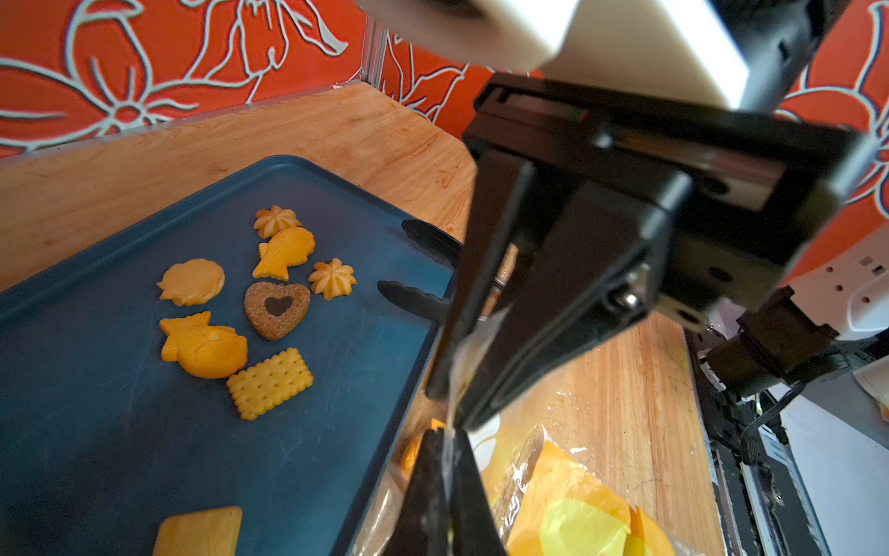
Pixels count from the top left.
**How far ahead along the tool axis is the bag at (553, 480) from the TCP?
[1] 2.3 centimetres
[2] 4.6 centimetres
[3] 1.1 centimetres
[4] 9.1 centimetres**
4

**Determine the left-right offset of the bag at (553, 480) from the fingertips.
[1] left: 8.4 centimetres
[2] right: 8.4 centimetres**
2

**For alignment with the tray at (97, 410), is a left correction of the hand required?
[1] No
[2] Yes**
2

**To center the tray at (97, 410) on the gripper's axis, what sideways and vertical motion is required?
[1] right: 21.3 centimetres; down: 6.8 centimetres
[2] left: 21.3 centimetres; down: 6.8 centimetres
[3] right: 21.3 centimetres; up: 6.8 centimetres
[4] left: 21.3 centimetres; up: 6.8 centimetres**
2

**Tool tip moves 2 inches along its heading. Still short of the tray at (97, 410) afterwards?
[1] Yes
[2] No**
1

